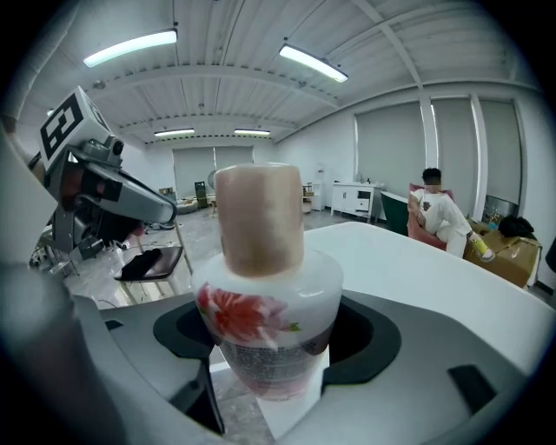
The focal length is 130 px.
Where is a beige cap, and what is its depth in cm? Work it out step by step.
Pixel: (257, 196)
Edges: (258, 165), (261, 276)
Apparent size = sqrt((261 - 258)^2 + (276 - 165)^2) = 111 px
Actual size: about 5.6 cm
Distance from the camera = focal length * actual size / apparent size = 130 * 5.6 / 111 = 6.6 cm
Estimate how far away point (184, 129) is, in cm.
267.9
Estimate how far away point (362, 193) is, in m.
2.230
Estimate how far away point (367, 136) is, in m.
2.306
